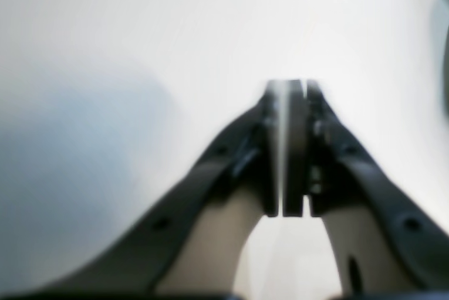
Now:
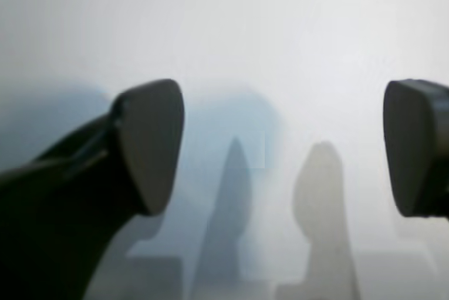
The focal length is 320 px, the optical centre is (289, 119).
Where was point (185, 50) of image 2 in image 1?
[128, 131]
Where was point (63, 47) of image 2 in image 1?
out of view
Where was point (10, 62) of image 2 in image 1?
out of view
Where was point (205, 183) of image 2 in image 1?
hidden
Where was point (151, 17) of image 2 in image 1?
[98, 94]
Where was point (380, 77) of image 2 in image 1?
hidden
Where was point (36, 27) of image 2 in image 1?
out of view
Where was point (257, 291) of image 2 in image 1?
out of view
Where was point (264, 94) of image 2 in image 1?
hidden
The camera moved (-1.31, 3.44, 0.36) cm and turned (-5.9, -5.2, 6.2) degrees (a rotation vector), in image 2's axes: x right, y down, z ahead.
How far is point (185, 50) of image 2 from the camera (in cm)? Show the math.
In image 1: (128, 131)
Lens distortion: small
Without the rotation = (128, 131) rotated by (5.9, 5.2, -6.2) degrees = (163, 113)
Shift in y = 113 - 50 = 63 px
Pixels from centre = 113 - 119 = -6 px
Depth = (focal length * move down - pixels from centre * move ahead) / shift = (320 * 3.44 - (-6) * 0.36) / 63 = (1100.8 - (-2.16)) / 63 = 1102.96 / 63 = 17.5 cm
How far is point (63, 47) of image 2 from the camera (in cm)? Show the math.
In image 1: out of view, so can't triangulate
Depth by eye: about 17.1 cm
